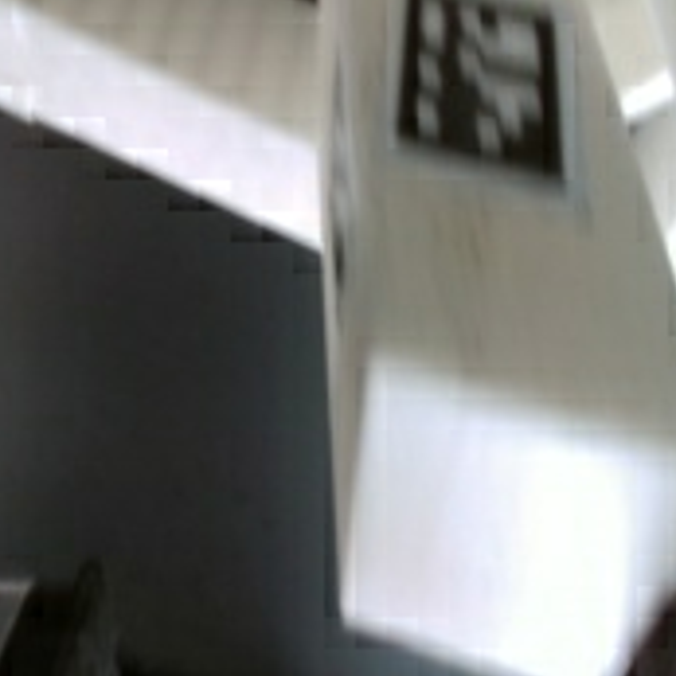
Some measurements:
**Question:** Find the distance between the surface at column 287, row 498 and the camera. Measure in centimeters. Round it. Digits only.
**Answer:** 29

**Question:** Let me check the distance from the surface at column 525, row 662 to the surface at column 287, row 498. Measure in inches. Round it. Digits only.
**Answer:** 8

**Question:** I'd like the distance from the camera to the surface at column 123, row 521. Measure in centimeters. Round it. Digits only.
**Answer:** 33

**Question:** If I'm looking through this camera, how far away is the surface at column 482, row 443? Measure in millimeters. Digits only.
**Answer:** 62

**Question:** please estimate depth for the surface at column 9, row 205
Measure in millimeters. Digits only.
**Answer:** 227

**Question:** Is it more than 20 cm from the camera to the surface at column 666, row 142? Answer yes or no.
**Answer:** no

